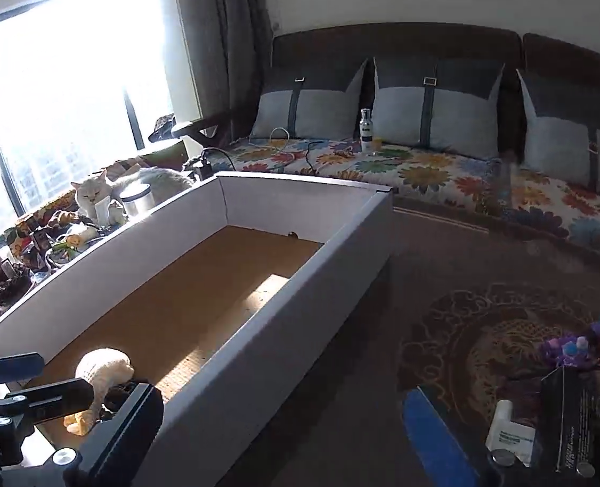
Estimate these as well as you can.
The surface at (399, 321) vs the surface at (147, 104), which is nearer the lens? The surface at (399, 321)
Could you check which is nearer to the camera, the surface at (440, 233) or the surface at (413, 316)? The surface at (413, 316)
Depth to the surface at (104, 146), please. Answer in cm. 263 centimetres
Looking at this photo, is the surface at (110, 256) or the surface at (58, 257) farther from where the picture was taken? The surface at (58, 257)
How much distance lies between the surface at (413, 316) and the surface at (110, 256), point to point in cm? 40 centimetres
